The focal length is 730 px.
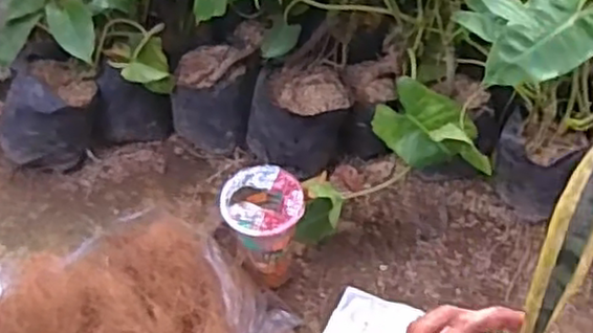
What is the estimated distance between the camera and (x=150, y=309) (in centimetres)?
71.4

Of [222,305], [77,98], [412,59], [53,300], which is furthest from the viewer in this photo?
[77,98]

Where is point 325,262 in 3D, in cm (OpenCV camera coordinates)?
(3.7, 12.3, 94.1)

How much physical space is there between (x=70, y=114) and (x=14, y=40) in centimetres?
11.9

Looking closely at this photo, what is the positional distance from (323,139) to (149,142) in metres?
0.268

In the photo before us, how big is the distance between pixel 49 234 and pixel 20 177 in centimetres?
10.2

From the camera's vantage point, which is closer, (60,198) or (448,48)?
(448,48)

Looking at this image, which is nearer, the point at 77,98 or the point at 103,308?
the point at 103,308

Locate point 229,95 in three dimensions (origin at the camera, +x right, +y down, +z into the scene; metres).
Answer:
(-0.089, -0.094, 0.979)

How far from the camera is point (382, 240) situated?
96.7 centimetres

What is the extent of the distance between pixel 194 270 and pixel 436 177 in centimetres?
38.1

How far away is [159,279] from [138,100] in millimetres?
345

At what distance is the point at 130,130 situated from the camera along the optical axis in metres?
1.045

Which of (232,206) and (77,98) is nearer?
(232,206)

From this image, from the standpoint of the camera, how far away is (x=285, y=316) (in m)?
0.886

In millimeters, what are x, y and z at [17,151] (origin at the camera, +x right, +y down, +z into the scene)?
(-385, -21, 1013)

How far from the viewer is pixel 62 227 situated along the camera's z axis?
101.3 cm

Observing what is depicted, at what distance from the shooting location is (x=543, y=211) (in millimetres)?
936

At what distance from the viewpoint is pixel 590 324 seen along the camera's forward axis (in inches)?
33.93

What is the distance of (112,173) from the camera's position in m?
1.049

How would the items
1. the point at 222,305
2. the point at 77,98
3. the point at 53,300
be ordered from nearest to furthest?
the point at 53,300
the point at 222,305
the point at 77,98

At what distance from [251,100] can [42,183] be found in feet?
1.073

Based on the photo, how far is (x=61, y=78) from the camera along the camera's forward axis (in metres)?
1.005
